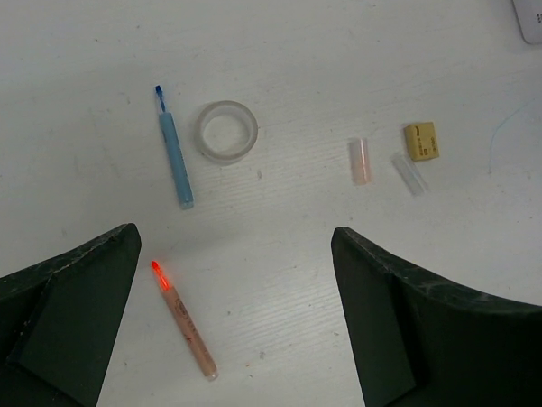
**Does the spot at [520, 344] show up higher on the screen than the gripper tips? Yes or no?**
no

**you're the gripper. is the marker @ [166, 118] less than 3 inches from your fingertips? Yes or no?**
no

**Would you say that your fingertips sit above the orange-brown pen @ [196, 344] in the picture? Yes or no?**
yes

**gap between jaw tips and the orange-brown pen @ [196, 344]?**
172 millimeters

